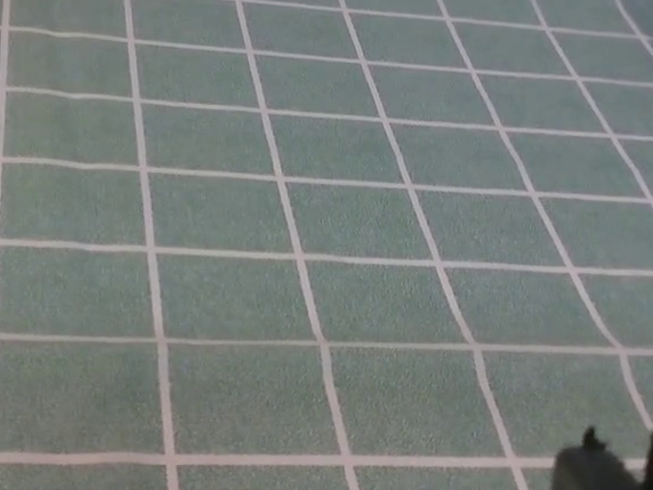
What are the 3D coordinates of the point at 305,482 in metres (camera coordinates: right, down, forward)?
(-0.005, 0.062, 0.268)

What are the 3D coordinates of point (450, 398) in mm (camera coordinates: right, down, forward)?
(36, 44, 303)

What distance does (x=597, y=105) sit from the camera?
44.4cm

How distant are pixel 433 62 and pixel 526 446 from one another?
196mm

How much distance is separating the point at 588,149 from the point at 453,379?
0.488ft

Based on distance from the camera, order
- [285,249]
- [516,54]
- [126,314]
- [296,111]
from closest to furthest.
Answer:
[126,314]
[285,249]
[296,111]
[516,54]

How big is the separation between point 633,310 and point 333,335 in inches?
4.20

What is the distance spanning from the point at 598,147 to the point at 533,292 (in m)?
0.099

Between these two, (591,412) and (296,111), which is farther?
(296,111)

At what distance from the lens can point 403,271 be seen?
13.36 inches

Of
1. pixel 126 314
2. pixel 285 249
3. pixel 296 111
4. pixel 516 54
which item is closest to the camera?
pixel 126 314

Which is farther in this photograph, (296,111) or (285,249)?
(296,111)

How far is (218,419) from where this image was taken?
276 mm

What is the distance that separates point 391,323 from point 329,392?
37 mm

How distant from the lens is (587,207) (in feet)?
1.278

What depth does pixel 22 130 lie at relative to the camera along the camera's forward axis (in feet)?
1.135

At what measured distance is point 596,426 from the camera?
310mm

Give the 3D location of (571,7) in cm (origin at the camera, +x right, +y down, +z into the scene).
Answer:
(11.4, -11.1, 50.4)

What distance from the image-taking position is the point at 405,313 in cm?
32.6

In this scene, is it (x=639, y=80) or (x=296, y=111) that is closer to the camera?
(x=296, y=111)

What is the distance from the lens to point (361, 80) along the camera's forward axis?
0.420 metres

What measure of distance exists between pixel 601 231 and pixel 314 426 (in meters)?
0.150

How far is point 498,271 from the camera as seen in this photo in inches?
13.81
